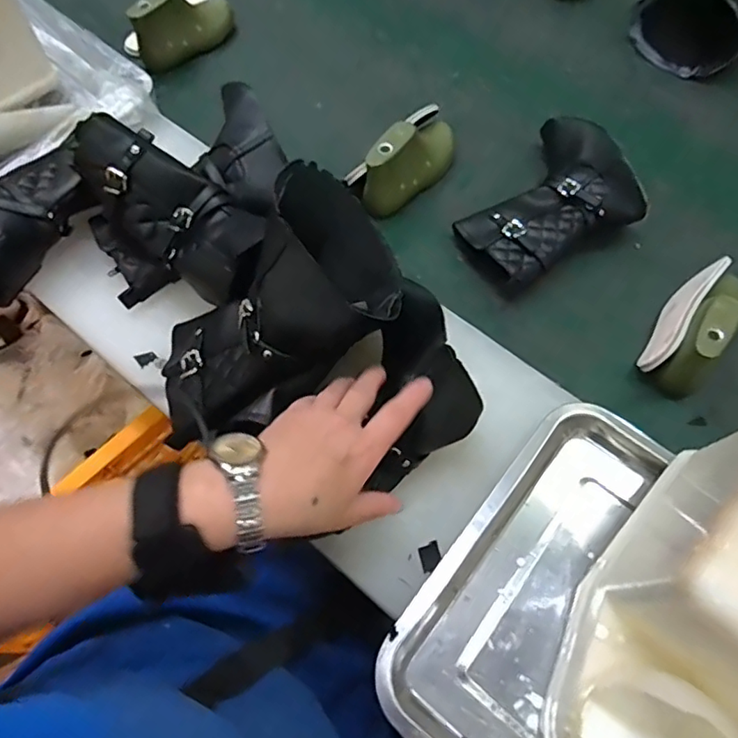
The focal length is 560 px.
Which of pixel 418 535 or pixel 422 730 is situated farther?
pixel 418 535

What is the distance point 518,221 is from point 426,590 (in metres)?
0.39

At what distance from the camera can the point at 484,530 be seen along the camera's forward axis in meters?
0.42

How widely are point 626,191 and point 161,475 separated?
21.64 inches

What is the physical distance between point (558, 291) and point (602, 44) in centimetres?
46.8

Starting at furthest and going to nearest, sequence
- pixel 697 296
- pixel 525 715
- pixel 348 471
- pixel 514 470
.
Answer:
pixel 697 296, pixel 514 470, pixel 525 715, pixel 348 471

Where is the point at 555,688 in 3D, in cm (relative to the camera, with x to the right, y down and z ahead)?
(12.7, 21.8, 38.1)

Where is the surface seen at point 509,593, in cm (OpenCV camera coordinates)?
(10.6, 16.8, 42.0)

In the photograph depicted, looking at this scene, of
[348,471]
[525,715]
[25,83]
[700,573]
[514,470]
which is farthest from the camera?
[25,83]

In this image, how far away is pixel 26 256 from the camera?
1.725ft

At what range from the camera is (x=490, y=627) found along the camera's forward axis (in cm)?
40.9

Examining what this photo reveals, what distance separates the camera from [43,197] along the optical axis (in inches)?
20.44

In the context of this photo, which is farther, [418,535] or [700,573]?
[418,535]

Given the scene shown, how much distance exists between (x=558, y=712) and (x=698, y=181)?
601 millimetres

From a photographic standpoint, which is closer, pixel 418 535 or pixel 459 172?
pixel 418 535

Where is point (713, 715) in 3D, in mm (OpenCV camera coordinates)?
(189, 189, 306)

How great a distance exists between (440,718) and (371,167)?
1.671 feet

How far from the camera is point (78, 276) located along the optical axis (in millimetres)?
542

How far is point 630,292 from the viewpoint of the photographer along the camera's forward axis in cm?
60.3

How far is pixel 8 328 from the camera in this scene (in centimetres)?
93.9

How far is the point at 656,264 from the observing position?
2.038 ft

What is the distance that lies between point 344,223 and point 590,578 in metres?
0.32

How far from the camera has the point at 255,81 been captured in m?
0.76
